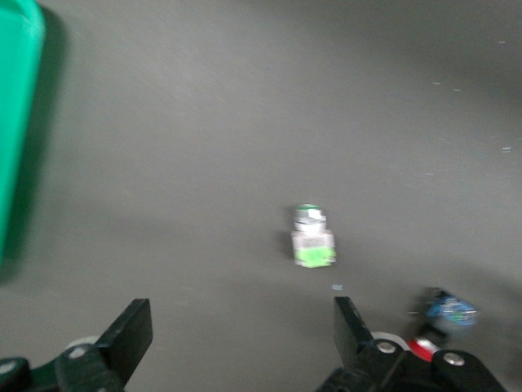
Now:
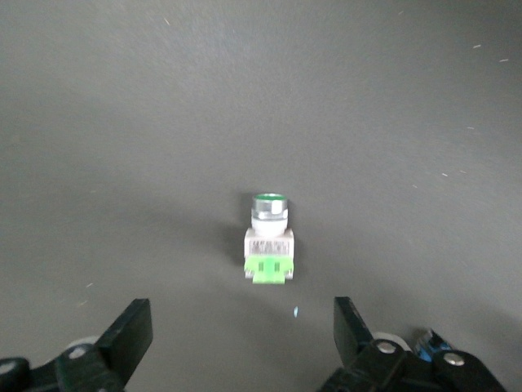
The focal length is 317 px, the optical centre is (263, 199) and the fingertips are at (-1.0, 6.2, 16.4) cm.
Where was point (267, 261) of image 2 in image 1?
[315, 251]
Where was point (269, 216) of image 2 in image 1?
[311, 221]
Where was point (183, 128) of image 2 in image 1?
[241, 169]
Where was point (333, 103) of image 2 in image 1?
[343, 137]
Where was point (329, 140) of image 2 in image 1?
[344, 162]
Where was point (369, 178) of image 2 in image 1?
[377, 184]
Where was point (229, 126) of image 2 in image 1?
[274, 163]
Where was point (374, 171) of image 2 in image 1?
[379, 179]
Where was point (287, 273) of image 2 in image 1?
[330, 259]
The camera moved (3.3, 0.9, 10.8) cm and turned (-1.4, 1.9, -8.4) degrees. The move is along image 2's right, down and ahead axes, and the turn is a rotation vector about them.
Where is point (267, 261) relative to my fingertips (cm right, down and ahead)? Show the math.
Same point in image 1: (315, 251)
Lens distortion: small
Corrected for the turn = (315, 251) rotated by (1.4, -1.9, 8.4) degrees = (297, 249)
Parallax in x = 297 - 267 = 30 px
Pixels from centre = 297 - 263 = 34 px
Depth = (focal length * move right - pixels from centre * move ahead) / parallax = (317 * 3.3 - 34 * 10.8) / 30 = (1046.1 - 367.2) / 30 = 678.9 / 30 = 22.6 cm
Right of the camera = (x - centre x) * depth / focal length = (267 - 263) * 22.6 / 317 = 0.3 cm
Down from the camera = (y - centre y) * depth / focal length = (261 - 199) * 22.6 / 317 = 4.4 cm
Offset = (right, down, depth) - fingertips = (0.3, 4.4, 22.6) - (-1.0, 6.2, 16.4) = (1.3, -1.8, 6.2) cm
Between the fingers? no
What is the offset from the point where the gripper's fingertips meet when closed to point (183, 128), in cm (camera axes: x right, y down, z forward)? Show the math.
Same point in image 1: (241, 169)
Lens distortion: small
Corrected for the turn = (241, 169) rotated by (1.4, -1.9, 8.4) degrees = (236, 157)
Parallax in x = 236 - 183 = 53 px
Pixels from centre = 236 - 263 = -27 px
Depth = (focal length * move right - pixels from centre * move ahead) / parallax = (317 * 3.3 - (-27) * 10.8) / 53 = (1046.1 - (-291.6)) / 53 = 1337.7 / 53 = 25.2 cm
Right of the camera = (x - centre x) * depth / focal length = (183 - 263) * 25.2 / 317 = -6.4 cm
Down from the camera = (y - centre y) * depth / focal length = (128 - 199) * 25.2 / 317 = -5.6 cm
Offset = (right, down, depth) - fingertips = (-6.4, -5.6, 25.2) - (-1.0, 6.2, 16.4) = (-5.4, -11.8, 8.8) cm
Between the fingers? no
